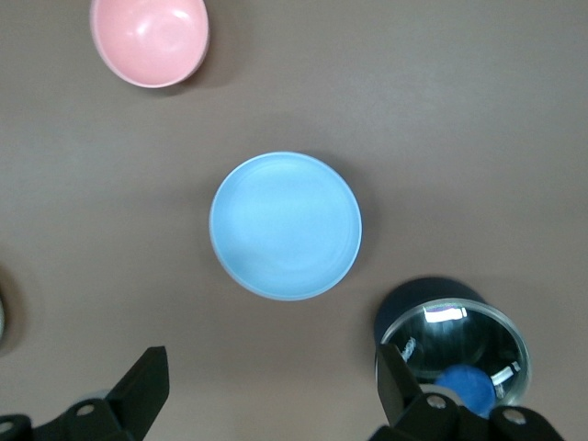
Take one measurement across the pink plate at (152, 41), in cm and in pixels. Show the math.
Actual span ≈ 13.0 cm
Edges: (96, 44), (207, 44)
Apparent span = 207 − 96 = 111 px
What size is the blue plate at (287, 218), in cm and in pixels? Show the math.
Actual span ≈ 19.7 cm
Edges: (231, 172), (339, 280)
Apparent span = √((339 − 231)² + (280 − 172)²) = 153 px
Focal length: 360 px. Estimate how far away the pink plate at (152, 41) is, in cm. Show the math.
Distance from the camera = focal length × actual span ÷ apparent span = 360 × 13.0 ÷ 111 = 42.2 cm
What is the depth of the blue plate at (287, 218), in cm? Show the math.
Distance from the camera = focal length × actual span ÷ apparent span = 360 × 19.7 ÷ 153 = 46.4 cm
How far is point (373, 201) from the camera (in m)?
0.464
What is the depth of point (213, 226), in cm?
48.1
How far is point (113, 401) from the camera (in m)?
0.112
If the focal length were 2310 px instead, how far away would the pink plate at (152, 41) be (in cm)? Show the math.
Distance from the camera = focal length × actual span ÷ apparent span = 2310 × 13.0 ÷ 111 = 270.5 cm
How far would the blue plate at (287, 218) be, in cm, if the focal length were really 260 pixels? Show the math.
Distance from the camera = focal length × actual span ÷ apparent span = 260 × 19.7 ÷ 153 = 33.5 cm
